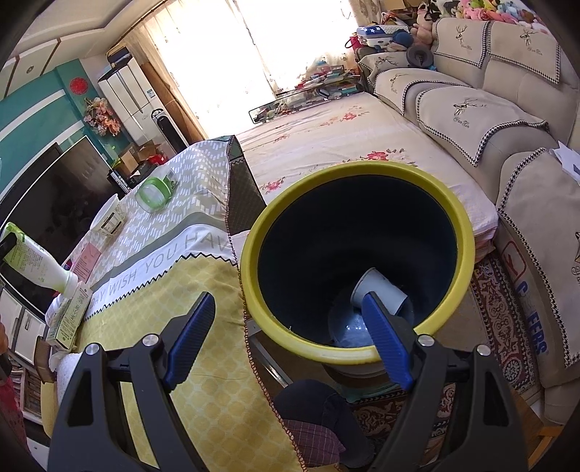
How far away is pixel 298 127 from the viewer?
1723mm

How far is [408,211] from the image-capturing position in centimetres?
24.8

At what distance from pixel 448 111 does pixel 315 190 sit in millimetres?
955

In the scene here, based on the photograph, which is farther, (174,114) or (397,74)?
(174,114)

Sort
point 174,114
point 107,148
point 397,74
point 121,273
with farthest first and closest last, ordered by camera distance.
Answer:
point 174,114 → point 107,148 → point 397,74 → point 121,273

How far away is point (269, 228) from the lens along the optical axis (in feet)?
0.878

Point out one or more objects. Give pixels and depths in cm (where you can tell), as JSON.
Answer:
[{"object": "white cup", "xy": [381, 286]}, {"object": "yellow-rimmed dark bin", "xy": [357, 168], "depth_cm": 26.4}, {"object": "clothed table", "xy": [203, 381], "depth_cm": 11.6}]

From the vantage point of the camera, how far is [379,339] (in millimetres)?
87

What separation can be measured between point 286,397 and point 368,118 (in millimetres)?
1688

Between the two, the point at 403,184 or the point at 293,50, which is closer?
the point at 403,184

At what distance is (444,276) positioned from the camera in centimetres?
18.9

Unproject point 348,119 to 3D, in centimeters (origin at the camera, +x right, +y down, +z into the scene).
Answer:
(46.8, -89.9, 149.5)

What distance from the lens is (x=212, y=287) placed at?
17.6cm

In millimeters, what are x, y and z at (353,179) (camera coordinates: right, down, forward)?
(84, -75, 272)

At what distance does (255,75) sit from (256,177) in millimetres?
1679

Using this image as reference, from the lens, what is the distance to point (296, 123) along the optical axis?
1.811 meters

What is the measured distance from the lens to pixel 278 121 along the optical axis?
6.782ft

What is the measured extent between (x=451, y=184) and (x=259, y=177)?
1085 mm
